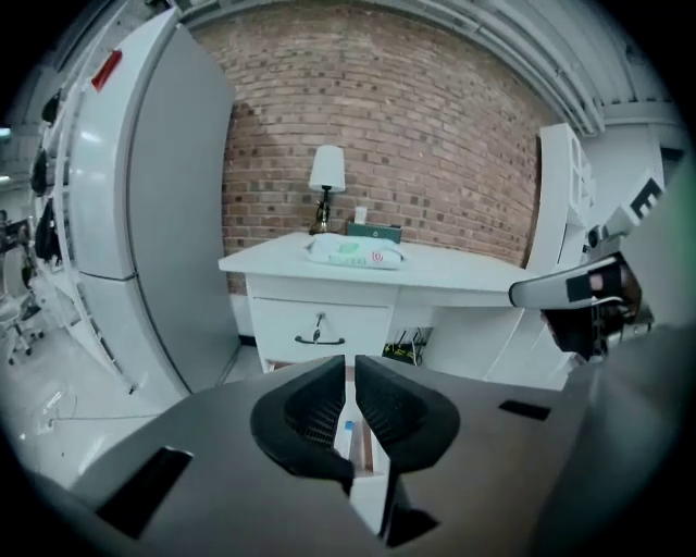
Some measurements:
distance from camera to the surface at column 236, row 221:
78.1cm
sensor-to-black handle at column 320, row 342 distance:
37.4cm
the surface at column 489, row 184 depth:
82.0cm
depth to the surface at column 475, row 209:
87.4cm
the surface at column 460, row 292 camera depth:
37.1cm
farther object (the surface at column 388, row 341 | the surface at column 481, row 362):
the surface at column 388, row 341
the surface at column 445, row 175 camera depth:
79.2cm
estimated 3D distance, the black handle at column 320, row 342 to the surface at column 388, row 341:
81.1cm
